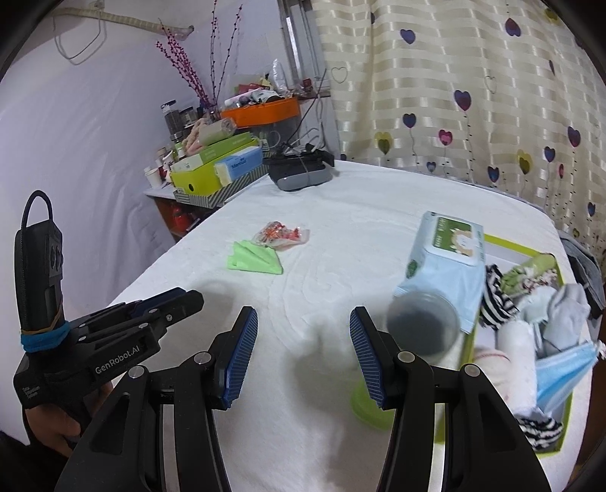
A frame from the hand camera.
- I'm trying to figure out if point <162, 374> or point <377, 163> is closer to the camera. Which?
Options: point <162, 374> | point <377, 163>
- point <162, 374>
- What's the range from the camera to point <380, 311>?
Options: 12.7 centimeters | 24.8 centimeters
- 24.8 centimeters
- Find the depth of point <375, 173>.
Options: 52.2 centimeters | 102.2 centimeters
- 52.2 centimeters
- I want to know how far point <185, 122> is from the camera.
Options: 214.7 centimeters | 95.6 centimeters | 321.6 centimeters | 143.3 centimeters
- 95.6 centimeters
- If I'm looking through this camera, how far away is point <224, 398>?
Options: 13.8 centimeters | 2.9 centimeters | 1.3 centimeters | 6.3 centimeters
- 6.3 centimeters
- How much distance separates the camera from point <330, 384>?
Options: 19.6 centimeters | 9.0 centimeters | 42.6 centimeters | 92.5 centimeters
- 19.6 centimeters
- distance from point <330, 384> to point <185, 122>?
Options: 127.3 centimeters | 75.0 centimeters
- 127.3 centimeters
